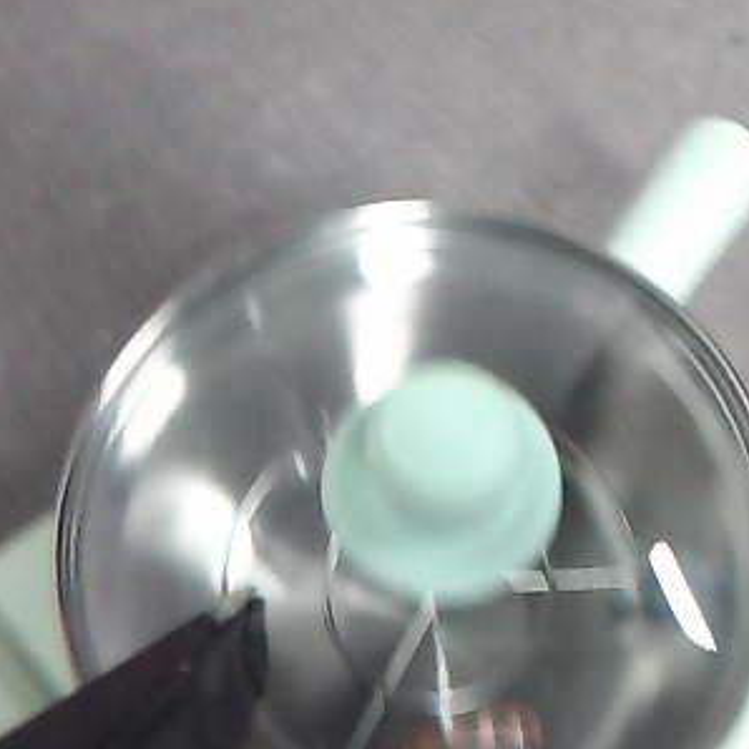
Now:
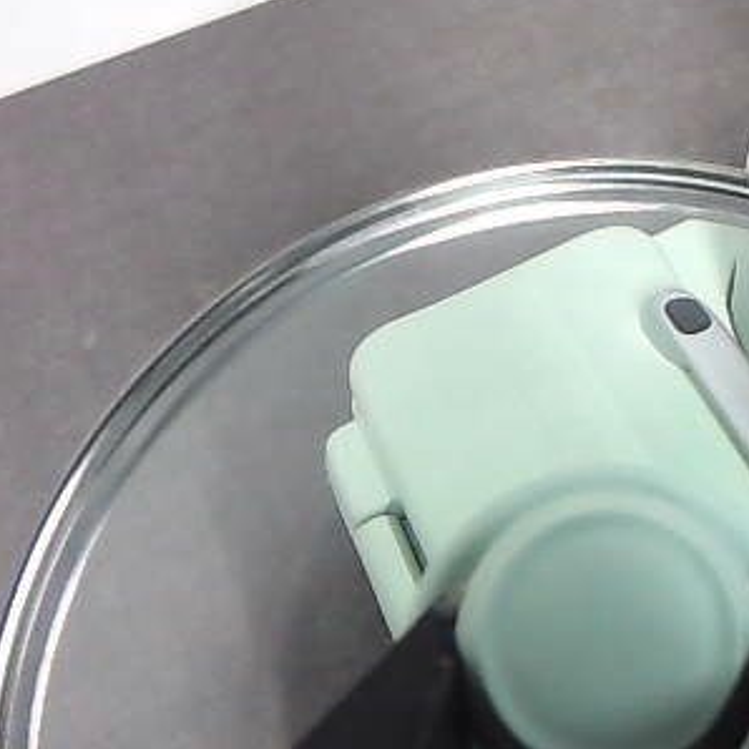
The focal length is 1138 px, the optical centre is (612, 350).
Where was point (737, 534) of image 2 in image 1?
moved
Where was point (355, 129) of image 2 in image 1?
out of view
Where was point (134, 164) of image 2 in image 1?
out of view
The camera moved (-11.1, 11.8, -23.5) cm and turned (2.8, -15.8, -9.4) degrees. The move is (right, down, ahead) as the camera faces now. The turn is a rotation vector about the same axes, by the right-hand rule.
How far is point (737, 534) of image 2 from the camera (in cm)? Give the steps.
In image 1: it moved, so can't triangulate
Depth by eye ≈ 12.0 cm
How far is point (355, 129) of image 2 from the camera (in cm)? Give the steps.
In image 1: out of view, so can't triangulate
Depth by eye ≈ 69.9 cm
